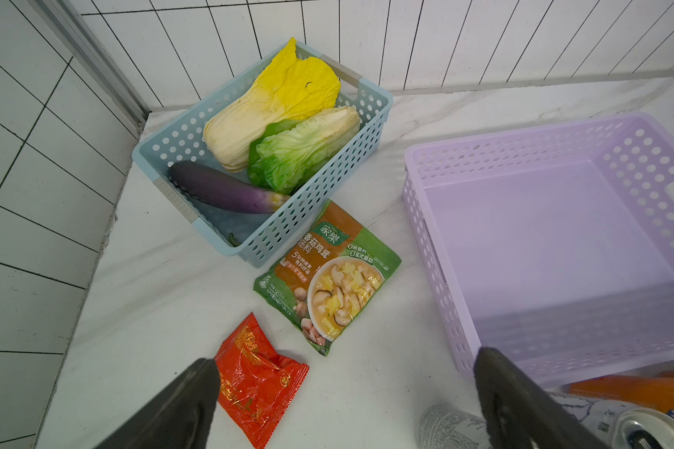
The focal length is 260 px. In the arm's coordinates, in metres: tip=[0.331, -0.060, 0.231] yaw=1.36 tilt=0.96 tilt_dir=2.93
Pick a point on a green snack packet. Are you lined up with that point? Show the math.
Green snack packet: at (323, 282)
Where the gripper would land if lowered straight down: (330, 368)
Gap right in the picture ≈ -0.008 m
Gap up in the picture ≈ 0.087 m
Picture right, in the arm's axes = (cos(yaw), sin(yaw)) = (cos(1.36), sin(1.36)) = (0.209, 0.978)
Picture up, in the arm's axes = (-sin(yaw), cos(yaw)) = (-0.978, 0.209)
Move = gap right × picture right + gap up × picture up = -0.008 × (0.209, 0.978) + 0.087 × (-0.978, 0.209) = (-0.087, 0.010) m
New position = tip + move = (0.331, -0.060) + (-0.087, 0.010) = (0.244, -0.050) m
Length of the move = √((-0.087)² + 0.010²) = 0.088 m
Lined up (within 0.02 m)? 0.088 ≥ 0.02, so no
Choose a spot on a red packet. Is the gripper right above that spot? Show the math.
Red packet: at (262, 378)
Where the gripper would land if lowered straight down: (330, 368)
Gap right in the picture ≈ -0.073 m
Gap up in the picture ≈ -0.009 m
Picture right, in the arm's axes = (cos(yaw), sin(yaw)) = (cos(1.36), sin(1.36)) = (0.209, 0.978)
Picture up, in the arm's axes = (-sin(yaw), cos(yaw)) = (-0.978, 0.209)
Move = gap right × picture right + gap up × picture up = -0.073 × (0.209, 0.978) + (-0.009) × (-0.978, 0.209) = (-0.006, -0.073) m
New position = tip + move = (0.331, -0.060) + (-0.006, -0.073) = (0.325, -0.133) m
Length of the move = √((-0.006)² + (-0.073)²) = 0.073 m
Lined up (within 0.02 m)? 0.073 ≥ 0.02, so no
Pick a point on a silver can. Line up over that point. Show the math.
Silver can: at (625, 424)
Where the gripper would land if lowered straight down: (330, 368)
Gap right in the picture ≈ 0.175 m
Gap up in the picture ≈ -0.028 m
Picture right, in the arm's axes = (cos(yaw), sin(yaw)) = (cos(1.36), sin(1.36)) = (0.209, 0.978)
Picture up, in the arm's axes = (-sin(yaw), cos(yaw)) = (-0.978, 0.209)
Move = gap right × picture right + gap up × picture up = 0.175 × (0.209, 0.978) + (-0.028) × (-0.978, 0.209) = (0.064, 0.165) m
New position = tip + move = (0.331, -0.060) + (0.064, 0.165) = (0.395, 0.105) m
Length of the move = √(0.064² + 0.165²) = 0.177 m
Lined up before the move (within 0.02 m)? 0.177 ≥ 0.02, so no
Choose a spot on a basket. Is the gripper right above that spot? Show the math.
Basket: at (546, 214)
Where the gripper would land if lowered straight down: (330, 368)
Gap right in the picture ≈ 0.304 m
Gap up in the picture ≈ 0.180 m
Picture right, in the arm's axes = (cos(yaw), sin(yaw)) = (cos(1.36), sin(1.36)) = (0.209, 0.978)
Picture up, in the arm's axes = (-sin(yaw), cos(yaw)) = (-0.978, 0.209)
Move = gap right × picture right + gap up × picture up = 0.304 × (0.209, 0.978) + 0.180 × (-0.978, 0.209) = (-0.113, 0.335) m
New position = tip + move = (0.331, -0.060) + (-0.113, 0.335) = (0.218, 0.275) m
Length of the move = √((-0.113)² + 0.335²) = 0.354 m
Lined up (within 0.02 m)? 0.354 ≥ 0.02, so no
